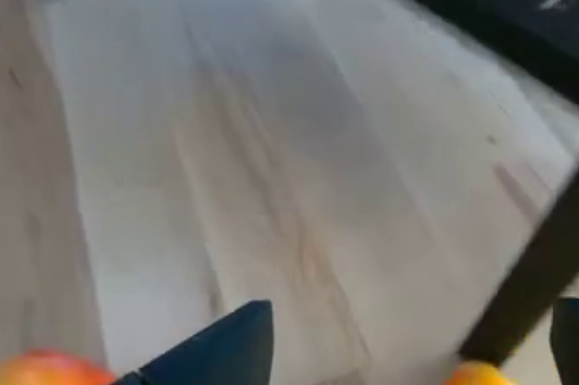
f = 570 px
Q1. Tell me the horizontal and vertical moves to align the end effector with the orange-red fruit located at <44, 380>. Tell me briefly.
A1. Go 108 mm left and 47 mm down.

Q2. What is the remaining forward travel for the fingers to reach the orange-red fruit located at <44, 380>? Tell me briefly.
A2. 43 mm ahead.

